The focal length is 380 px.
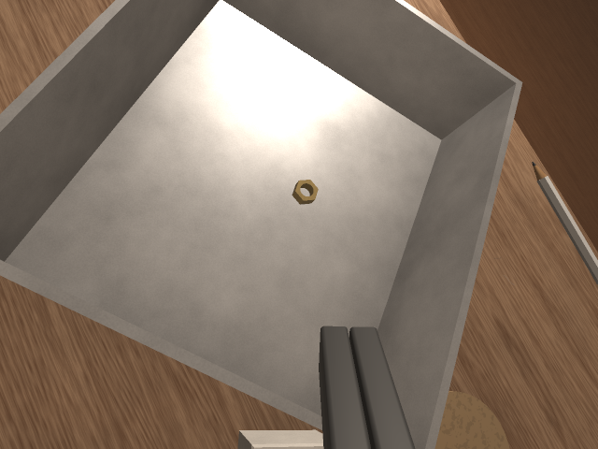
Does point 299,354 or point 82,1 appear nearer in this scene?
point 299,354

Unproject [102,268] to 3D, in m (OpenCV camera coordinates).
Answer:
(-0.118, 0.027, 0.230)

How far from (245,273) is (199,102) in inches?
5.18

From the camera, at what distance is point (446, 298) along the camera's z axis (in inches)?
8.61

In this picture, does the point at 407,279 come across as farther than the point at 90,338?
Yes

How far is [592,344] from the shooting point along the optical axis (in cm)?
33.8

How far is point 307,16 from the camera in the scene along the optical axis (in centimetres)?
29.8

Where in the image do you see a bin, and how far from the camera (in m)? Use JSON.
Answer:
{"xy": [213, 166], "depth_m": 0.272}

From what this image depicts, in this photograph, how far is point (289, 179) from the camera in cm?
28.8

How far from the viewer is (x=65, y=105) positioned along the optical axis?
191 millimetres

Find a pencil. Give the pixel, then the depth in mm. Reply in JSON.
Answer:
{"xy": [567, 222], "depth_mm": 363}

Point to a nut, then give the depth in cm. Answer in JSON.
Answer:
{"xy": [309, 188], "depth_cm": 28.6}

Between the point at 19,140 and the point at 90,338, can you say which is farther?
the point at 90,338

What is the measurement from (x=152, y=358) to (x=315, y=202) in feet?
0.50

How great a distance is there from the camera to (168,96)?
277mm

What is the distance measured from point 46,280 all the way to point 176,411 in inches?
4.18

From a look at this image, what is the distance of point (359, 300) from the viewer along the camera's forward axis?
0.28 meters

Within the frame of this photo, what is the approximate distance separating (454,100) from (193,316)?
10.11 inches

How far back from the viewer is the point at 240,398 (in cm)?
23.6

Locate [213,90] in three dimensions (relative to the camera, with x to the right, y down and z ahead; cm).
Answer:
(-6.5, -10.2, 29.0)
